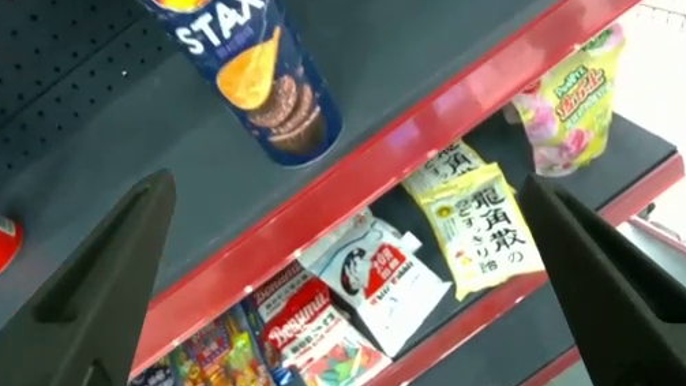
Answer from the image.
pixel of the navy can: (243, 55)
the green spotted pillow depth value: Not in view
